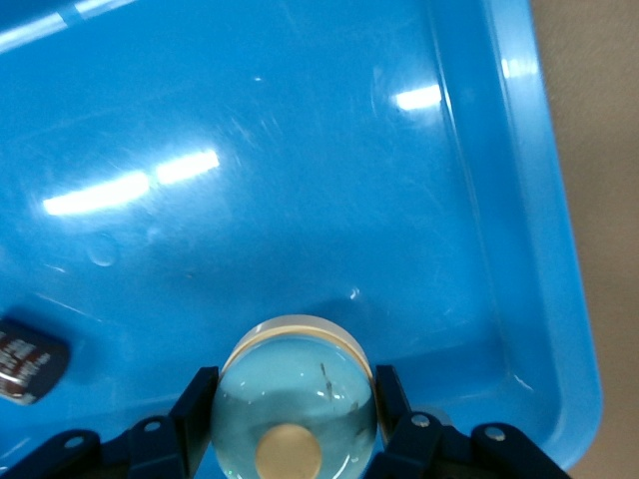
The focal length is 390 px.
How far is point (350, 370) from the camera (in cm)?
12.7
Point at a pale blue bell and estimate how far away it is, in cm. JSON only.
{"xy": [298, 399], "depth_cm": 11.7}
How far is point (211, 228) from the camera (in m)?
0.177
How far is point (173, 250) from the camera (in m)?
0.182
